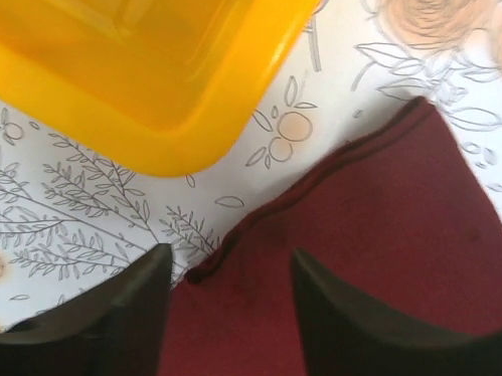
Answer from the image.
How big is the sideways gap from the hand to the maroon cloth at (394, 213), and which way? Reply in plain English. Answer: That's 6.6 centimetres to the right.
